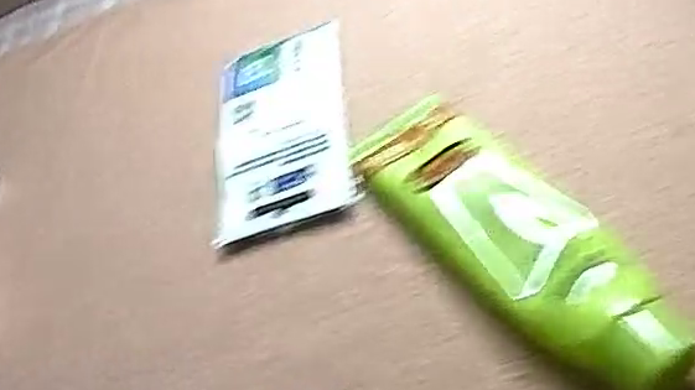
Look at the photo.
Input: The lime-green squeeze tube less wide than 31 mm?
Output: no
